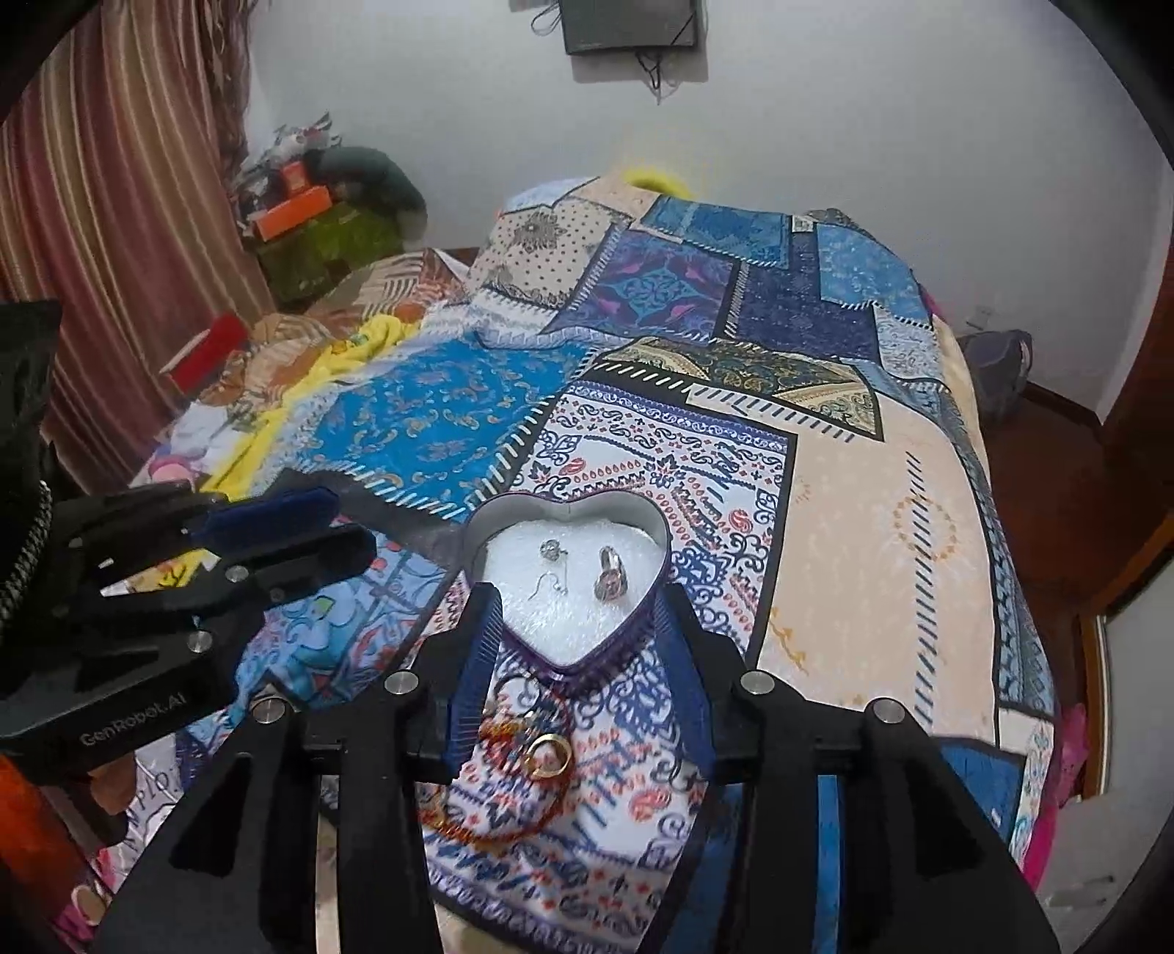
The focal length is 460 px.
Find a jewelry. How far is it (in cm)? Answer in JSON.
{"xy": [613, 581], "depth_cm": 20.1}
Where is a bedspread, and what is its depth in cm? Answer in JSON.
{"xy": [739, 369], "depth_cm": 34.9}
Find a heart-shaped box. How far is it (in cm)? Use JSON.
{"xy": [629, 508], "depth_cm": 23.1}
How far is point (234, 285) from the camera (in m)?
1.33
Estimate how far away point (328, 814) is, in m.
0.14
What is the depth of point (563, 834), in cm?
14.1
